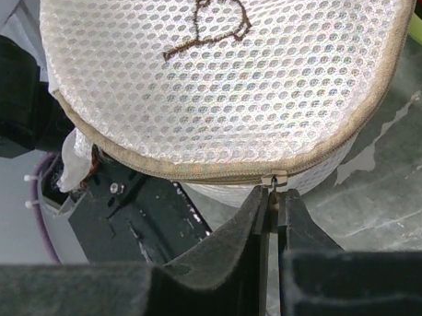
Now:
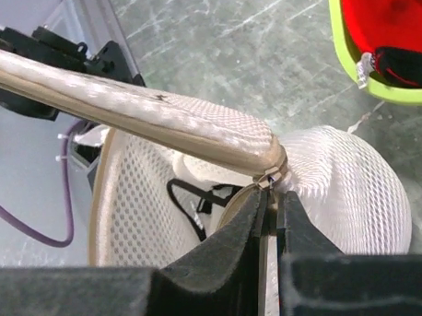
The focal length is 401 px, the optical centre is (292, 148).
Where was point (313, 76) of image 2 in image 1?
hidden
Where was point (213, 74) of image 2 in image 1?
hidden
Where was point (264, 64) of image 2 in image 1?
hidden
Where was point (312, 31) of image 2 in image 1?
hidden
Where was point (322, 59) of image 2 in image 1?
hidden
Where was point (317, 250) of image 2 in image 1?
on the gripper
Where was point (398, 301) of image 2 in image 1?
on the gripper
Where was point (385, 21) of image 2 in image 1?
out of view
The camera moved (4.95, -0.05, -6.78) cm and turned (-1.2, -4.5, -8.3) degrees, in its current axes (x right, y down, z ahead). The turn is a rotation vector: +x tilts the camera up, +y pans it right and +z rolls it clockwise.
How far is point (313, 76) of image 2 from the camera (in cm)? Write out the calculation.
Same point in image 1: hidden, so can't triangulate
Depth ~ 37.2 cm
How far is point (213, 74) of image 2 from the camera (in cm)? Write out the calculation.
Same point in image 1: hidden, so can't triangulate
Depth ~ 44.1 cm
